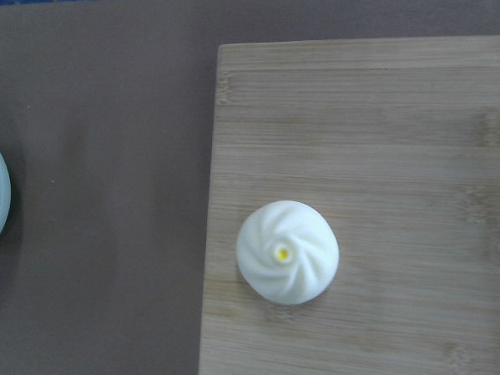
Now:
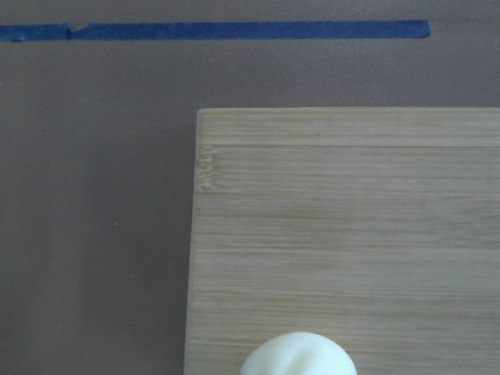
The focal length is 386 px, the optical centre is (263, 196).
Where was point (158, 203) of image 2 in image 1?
[192, 116]
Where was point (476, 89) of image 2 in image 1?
[437, 23]
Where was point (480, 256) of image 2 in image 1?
[419, 150]
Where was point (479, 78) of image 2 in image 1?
[441, 14]
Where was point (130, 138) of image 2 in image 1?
[173, 69]
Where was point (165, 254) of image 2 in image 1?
[197, 152]
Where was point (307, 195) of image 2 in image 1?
[294, 106]
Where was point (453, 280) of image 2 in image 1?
[397, 167]
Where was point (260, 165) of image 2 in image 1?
[261, 85]
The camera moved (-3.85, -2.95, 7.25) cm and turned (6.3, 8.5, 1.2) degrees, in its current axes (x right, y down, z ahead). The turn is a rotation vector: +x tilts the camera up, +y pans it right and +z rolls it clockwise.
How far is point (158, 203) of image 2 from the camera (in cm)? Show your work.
Same point in image 1: (192, 116)
Lens distortion: small
Without the rotation = (192, 116) rotated by (-6.3, -8.5, -1.2) degrees = (131, 159)
Shift in y = 159 - 203 = -44 px
Pixels from centre = 159 - 196 = -37 px
Depth = (focal length × move down - pixels from centre × move ahead) / shift = (386 × (-2.95) - (-37) × 7.25) / (-44) = (-1138.7 - (-268.25)) / (-44) = -870.45 / (-44) = 19.8 cm
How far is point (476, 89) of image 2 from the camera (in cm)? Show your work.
Same point in image 1: (437, 23)
Lens distortion: small
Without the rotation = (437, 23) rotated by (-6.3, -8.5, -1.2) degrees = (364, 76)
Shift in x = 364 - 476 = -112 px
Pixels from centre = 364 - 263 = 101 px
Depth = (focal length × move right - pixels from centre × move ahead) / shift = (386 × (-3.85) - 101 × 7.25) / (-112) = (-1486.1 - 732.25) / (-112) = -2218.35 / (-112) = 19.8 cm
